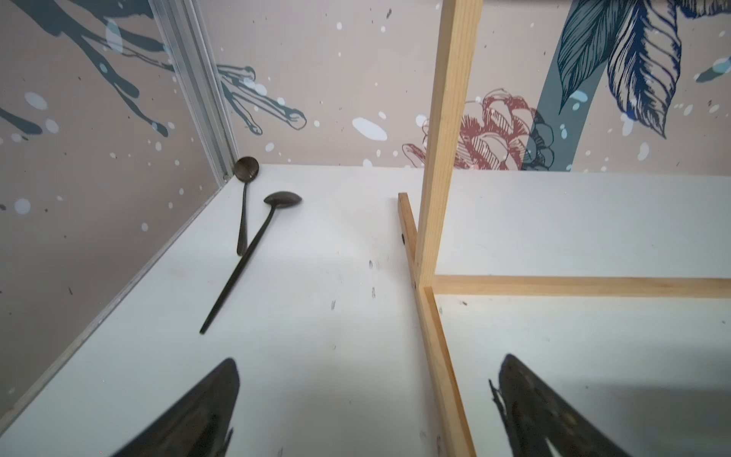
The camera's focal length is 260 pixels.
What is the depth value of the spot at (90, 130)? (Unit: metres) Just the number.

0.273

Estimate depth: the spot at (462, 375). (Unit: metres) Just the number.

0.192

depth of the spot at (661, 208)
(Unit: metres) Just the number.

0.353

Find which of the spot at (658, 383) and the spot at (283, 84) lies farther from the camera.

spot at (283, 84)

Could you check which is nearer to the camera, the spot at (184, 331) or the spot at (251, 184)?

spot at (184, 331)

